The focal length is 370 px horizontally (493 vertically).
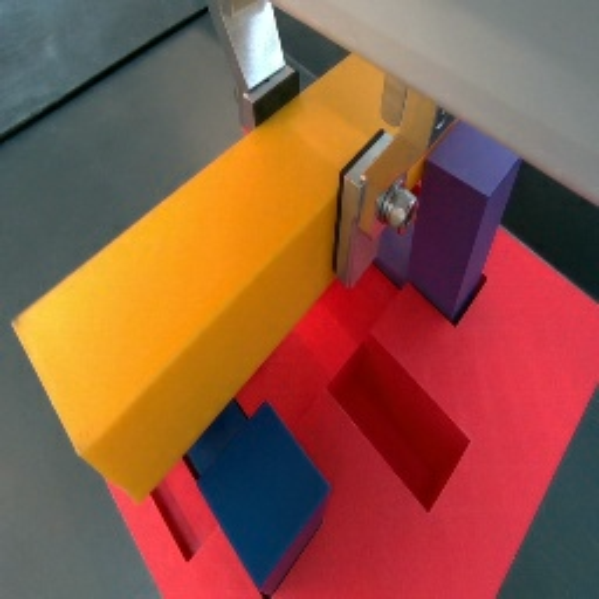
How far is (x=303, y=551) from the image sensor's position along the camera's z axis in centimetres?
15.1

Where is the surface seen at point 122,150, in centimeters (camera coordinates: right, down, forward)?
(-15.6, -10.3, 33.4)

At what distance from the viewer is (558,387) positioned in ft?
0.587

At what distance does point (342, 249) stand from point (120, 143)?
11.65 inches

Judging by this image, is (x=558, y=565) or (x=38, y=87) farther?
(x=38, y=87)

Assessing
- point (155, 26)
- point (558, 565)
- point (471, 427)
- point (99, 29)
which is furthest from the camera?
point (155, 26)

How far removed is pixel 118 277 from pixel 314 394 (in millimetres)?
119

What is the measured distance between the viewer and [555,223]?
0.259 metres

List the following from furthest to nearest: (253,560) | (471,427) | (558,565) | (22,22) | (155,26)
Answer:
(155,26) → (22,22) → (558,565) → (471,427) → (253,560)

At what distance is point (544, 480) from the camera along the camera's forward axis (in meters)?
0.161

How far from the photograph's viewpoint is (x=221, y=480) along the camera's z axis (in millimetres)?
114

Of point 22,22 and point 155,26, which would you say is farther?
point 155,26

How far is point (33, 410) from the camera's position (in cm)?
23.7

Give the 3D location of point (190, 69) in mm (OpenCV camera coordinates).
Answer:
(-108, -182, 382)

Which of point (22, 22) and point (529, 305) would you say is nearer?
point (529, 305)

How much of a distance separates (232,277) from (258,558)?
0.062m

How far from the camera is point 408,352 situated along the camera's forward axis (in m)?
0.189

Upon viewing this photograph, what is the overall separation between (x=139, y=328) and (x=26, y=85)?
0.377 meters

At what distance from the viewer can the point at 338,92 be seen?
0.138m

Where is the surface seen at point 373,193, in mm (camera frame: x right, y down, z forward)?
(24, -24, 108)

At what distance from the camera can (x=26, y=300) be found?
0.888 ft

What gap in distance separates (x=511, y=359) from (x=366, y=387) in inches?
3.11

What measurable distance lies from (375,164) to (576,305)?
163 mm
